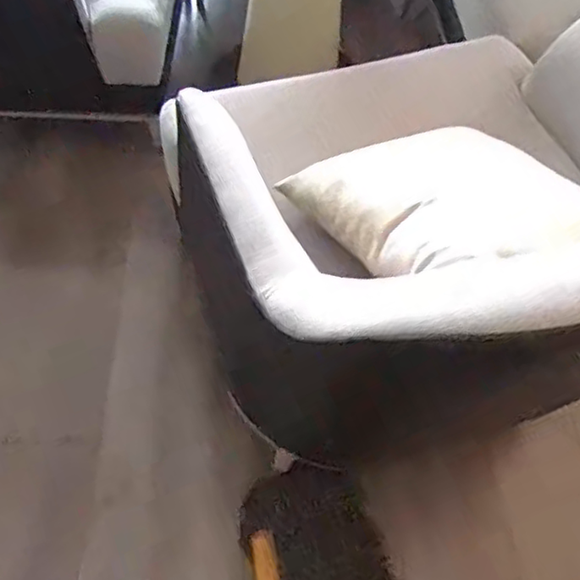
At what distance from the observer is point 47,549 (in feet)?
4.640

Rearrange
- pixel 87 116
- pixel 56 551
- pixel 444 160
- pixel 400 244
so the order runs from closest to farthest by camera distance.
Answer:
1. pixel 400 244
2. pixel 444 160
3. pixel 56 551
4. pixel 87 116

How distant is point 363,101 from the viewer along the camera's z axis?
4.207ft

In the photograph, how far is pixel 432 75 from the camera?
1.289 m

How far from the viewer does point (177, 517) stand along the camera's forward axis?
144.3 cm

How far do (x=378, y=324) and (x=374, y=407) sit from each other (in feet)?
2.002

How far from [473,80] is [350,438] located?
75.6 centimetres

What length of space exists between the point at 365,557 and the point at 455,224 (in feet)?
2.195

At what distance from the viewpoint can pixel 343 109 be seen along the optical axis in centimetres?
128.5

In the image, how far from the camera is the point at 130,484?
1473mm

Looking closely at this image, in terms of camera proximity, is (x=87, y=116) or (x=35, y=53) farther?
(x=87, y=116)

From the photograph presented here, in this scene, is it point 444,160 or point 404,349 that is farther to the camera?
point 404,349

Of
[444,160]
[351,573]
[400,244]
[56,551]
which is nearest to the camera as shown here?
[400,244]

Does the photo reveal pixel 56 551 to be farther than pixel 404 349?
Yes

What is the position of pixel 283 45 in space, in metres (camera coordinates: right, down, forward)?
(-0.018, -0.742, 1.854)

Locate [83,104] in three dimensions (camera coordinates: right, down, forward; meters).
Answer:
(-0.559, -0.501, 1.631)

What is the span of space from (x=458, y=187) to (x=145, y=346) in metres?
0.935

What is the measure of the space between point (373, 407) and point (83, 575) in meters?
0.724

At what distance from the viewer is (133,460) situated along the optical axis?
4.892ft

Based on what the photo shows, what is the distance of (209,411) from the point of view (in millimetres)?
1497

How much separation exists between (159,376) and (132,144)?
619 millimetres

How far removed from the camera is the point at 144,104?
1623 mm

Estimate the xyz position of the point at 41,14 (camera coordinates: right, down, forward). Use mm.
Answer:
(-578, -638, 1366)
